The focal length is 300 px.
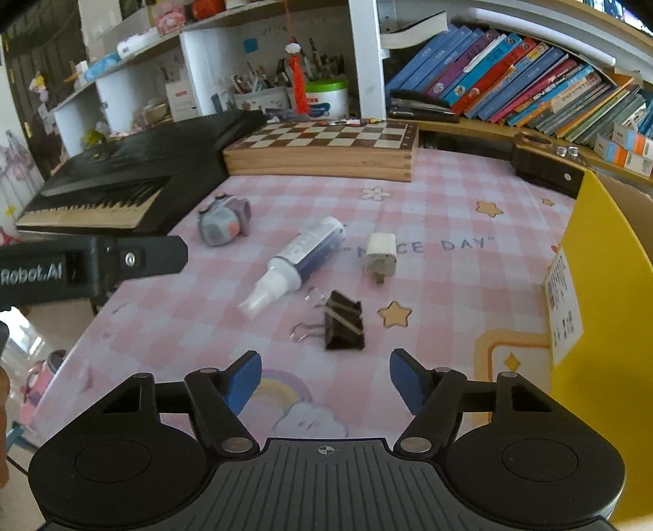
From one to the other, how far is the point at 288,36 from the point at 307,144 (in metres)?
0.494

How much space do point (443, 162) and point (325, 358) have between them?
0.354 metres

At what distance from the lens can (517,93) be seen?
0.391 metres

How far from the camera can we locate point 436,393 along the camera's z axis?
76 millimetres

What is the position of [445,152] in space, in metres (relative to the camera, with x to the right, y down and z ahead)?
(0.191, -0.212, 0.439)

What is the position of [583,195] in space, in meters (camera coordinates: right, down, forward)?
(0.179, -0.061, 0.152)

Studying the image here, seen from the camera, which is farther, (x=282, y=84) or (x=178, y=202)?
(x=282, y=84)

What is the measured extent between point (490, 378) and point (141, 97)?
3.763 feet

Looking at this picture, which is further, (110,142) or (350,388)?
(110,142)

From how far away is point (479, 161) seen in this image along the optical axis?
0.411 m

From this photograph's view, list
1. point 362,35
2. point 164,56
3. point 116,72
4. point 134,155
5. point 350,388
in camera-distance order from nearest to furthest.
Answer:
point 350,388
point 362,35
point 134,155
point 116,72
point 164,56

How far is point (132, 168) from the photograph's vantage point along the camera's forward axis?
19.62 inches

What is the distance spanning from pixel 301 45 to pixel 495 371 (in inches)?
30.57

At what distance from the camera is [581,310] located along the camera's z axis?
141 mm

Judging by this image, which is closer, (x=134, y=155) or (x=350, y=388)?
(x=350, y=388)

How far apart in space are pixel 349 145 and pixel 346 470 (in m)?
0.380

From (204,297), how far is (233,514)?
243mm

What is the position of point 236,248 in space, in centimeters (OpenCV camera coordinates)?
(-9.4, -3.5, 30.4)

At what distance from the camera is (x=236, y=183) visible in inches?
16.68

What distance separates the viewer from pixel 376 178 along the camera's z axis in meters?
0.380

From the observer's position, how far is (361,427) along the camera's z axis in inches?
6.52

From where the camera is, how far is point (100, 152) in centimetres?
64.7

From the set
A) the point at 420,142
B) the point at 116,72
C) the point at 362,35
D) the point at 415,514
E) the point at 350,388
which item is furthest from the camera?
the point at 116,72
